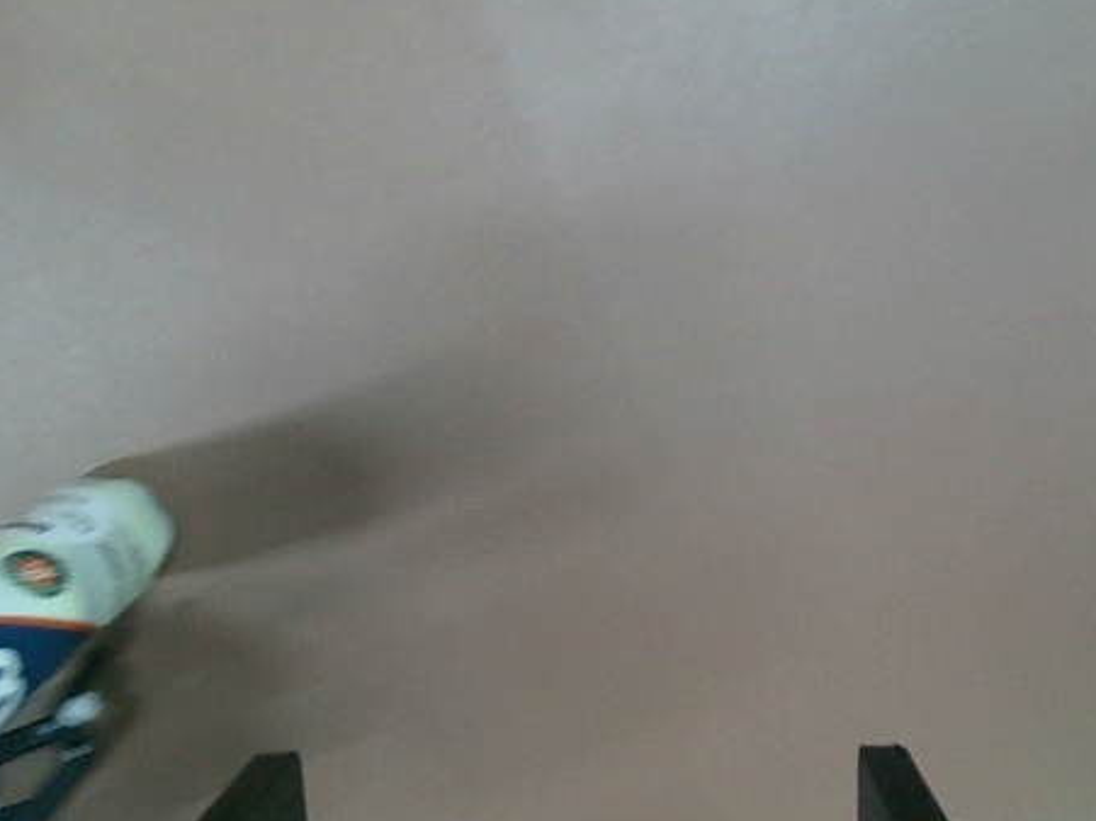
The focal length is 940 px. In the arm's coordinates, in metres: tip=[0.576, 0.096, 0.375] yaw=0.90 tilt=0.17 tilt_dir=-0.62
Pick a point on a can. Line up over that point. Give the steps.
Can: pixel (15, 596)
Spot straight below the gripper: (612, 339)
Gap right in the picture ~ -0.263 m
Gap up in the picture ~ -0.085 m
Picture right, in the arm's axes = (cos(yaw), sin(yaw)) = (cos(0.90), sin(0.90)) = (0.622, 0.783)
Picture up, in the arm's axes = (-sin(yaw), cos(yaw)) = (-0.783, 0.622)
Move = gap right * picture right + gap up * picture up = -0.263 * (0.622, 0.783) + (-0.085) * (-0.783, 0.622) = (-0.097, -0.259) m
New position = tip + move = (0.576, 0.096) + (-0.097, -0.259) = (0.479, -0.163) m
Length of the move = sqrt((-0.097)**2 + (-0.259)**2) = 0.277 m
Lined up already (within 0.02 m)? 0.277 >= 0.02, so no
